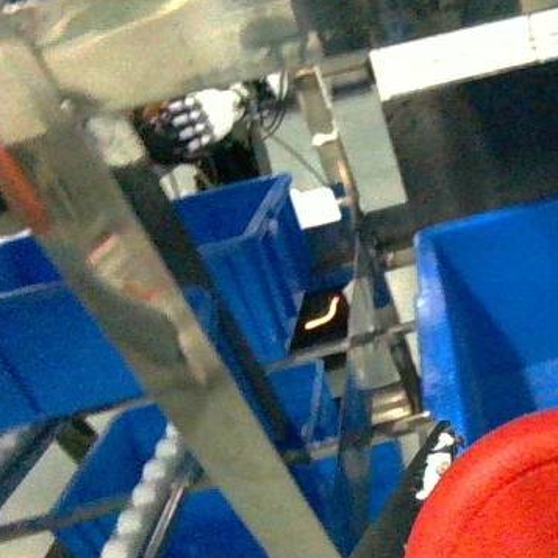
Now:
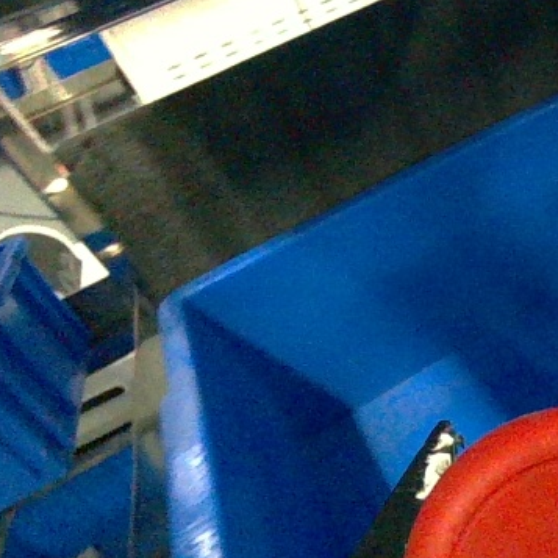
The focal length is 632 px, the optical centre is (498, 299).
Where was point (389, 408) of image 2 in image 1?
[554, 372]
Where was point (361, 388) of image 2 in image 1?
[537, 349]
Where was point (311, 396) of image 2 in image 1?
[497, 343]
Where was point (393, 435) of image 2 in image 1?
[553, 393]
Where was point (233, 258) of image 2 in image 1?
[474, 215]
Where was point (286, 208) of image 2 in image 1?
[524, 187]
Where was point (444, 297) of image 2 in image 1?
out of view
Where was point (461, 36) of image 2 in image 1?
out of view
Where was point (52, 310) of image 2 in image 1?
[297, 236]
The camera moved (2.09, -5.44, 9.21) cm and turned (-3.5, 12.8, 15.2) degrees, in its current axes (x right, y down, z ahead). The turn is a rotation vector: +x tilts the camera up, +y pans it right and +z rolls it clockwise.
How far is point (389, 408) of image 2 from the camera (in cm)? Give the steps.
In image 1: (554, 372)
Lens distortion: small
With the camera's turn undone = (554, 372) rotated by (3.5, -12.8, -15.2) degrees = (426, 335)
Shift in y = 335 - 408 = -73 px
Pixels from centre = 335 - 299 = 36 px
Depth = (focal length · move down - pixels from centre · move ahead) / shift = (632 · (-5.44) - 36 · 9.21) / (-73) = (-3438.08 - 331.56) / (-73) = -3769.64 / (-73) = 51.6 cm
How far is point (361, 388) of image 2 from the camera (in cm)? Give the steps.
In image 1: (537, 349)
Lens distortion: small
With the camera's turn undone = (537, 349) rotated by (3.5, -12.8, -15.2) degrees = (403, 318)
Shift in y = 318 - 388 = -70 px
Pixels from centre = 318 - 299 = 19 px
Depth = (focal length · move down - pixels from centre · move ahead) / shift = (632 · (-5.44) - 19 · 9.21) / (-70) = (-3438.08 - 174.99) / (-70) = -3613.07 / (-70) = 51.6 cm
